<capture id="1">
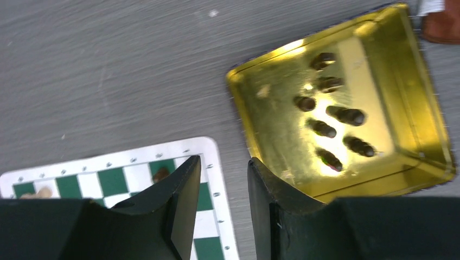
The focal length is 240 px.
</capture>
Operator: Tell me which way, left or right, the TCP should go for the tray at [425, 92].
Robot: Going by the photo, right.
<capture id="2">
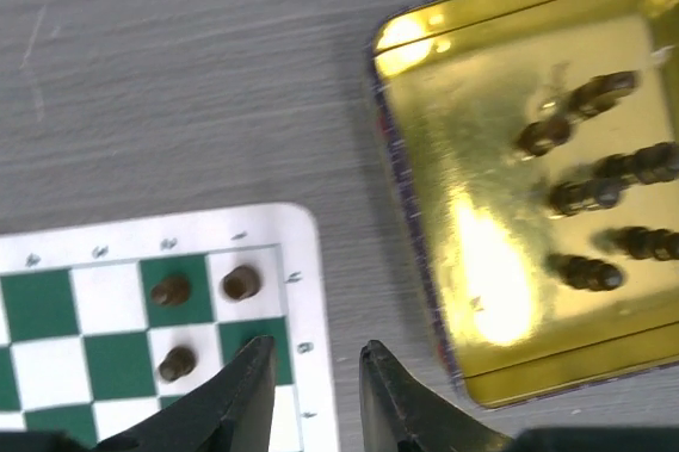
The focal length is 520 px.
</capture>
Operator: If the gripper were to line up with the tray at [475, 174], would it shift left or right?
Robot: That's right.
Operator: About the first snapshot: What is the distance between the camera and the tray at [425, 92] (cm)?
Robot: Around 21.4cm.
